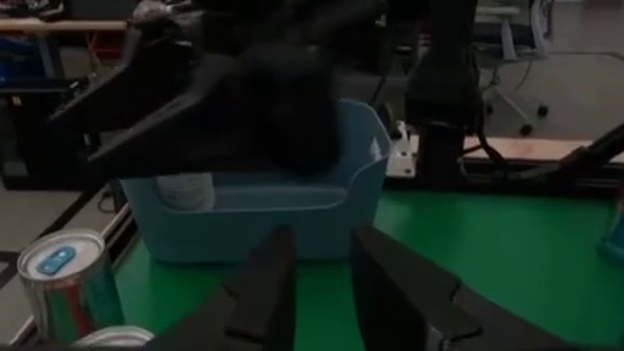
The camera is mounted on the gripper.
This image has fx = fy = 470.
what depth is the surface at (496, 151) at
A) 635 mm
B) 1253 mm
A
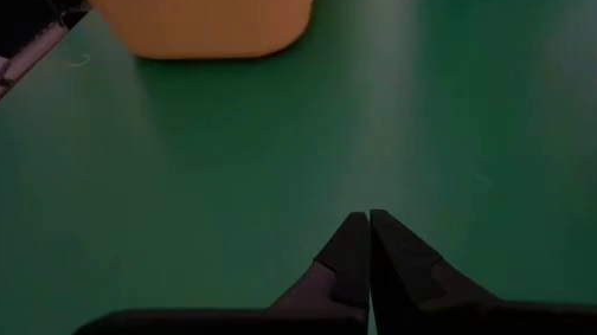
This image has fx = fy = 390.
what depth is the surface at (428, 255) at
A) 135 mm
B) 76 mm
B
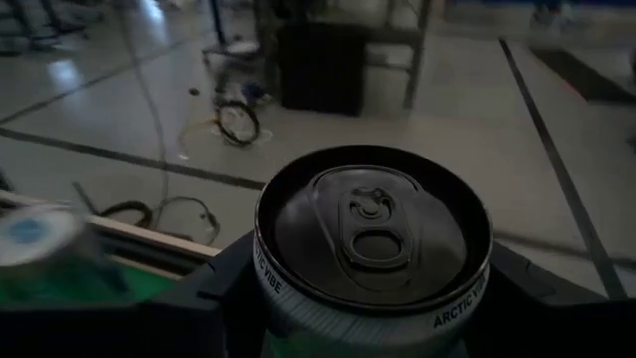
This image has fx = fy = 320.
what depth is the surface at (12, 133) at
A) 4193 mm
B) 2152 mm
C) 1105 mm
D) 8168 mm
B
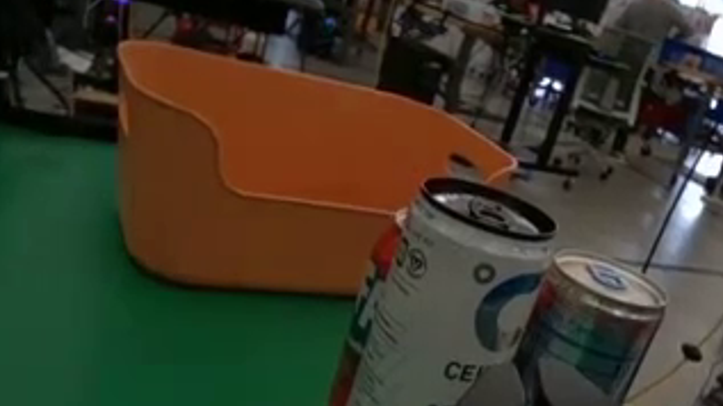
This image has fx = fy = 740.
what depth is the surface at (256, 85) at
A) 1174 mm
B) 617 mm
B
